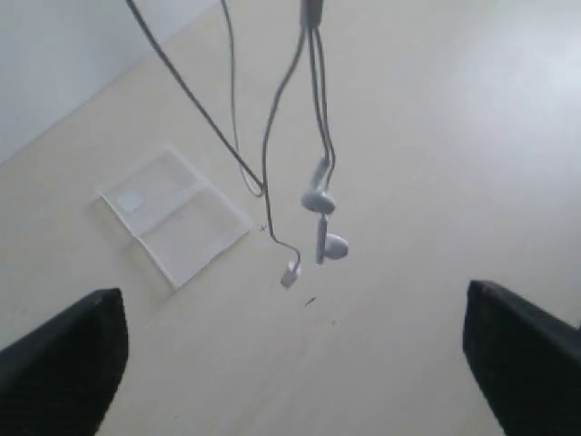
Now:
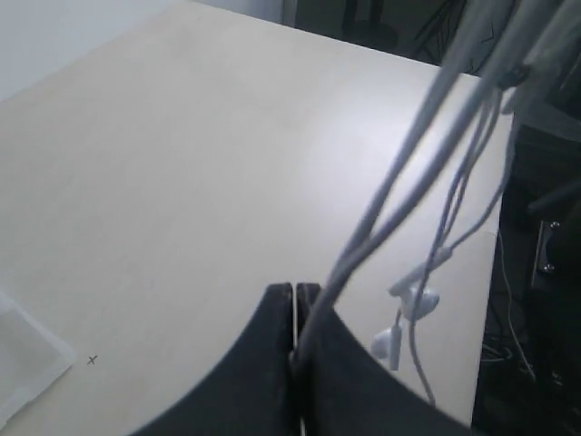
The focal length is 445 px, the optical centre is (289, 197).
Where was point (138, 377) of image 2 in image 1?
[295, 244]
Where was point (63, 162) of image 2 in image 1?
[240, 77]
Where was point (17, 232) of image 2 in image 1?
[210, 132]
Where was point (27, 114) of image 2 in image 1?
[212, 36]
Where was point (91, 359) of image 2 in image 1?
[262, 228]
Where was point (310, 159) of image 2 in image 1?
[458, 74]
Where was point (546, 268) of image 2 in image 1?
out of view
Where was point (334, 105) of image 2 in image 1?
[493, 17]
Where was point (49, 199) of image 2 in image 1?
[231, 107]
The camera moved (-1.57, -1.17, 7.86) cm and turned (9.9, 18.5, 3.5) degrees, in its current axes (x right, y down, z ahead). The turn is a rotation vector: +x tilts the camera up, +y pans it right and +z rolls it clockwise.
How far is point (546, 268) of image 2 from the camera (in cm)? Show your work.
Match in image 1: out of view, so can't triangulate
Depth by eye ≈ 47.0 cm
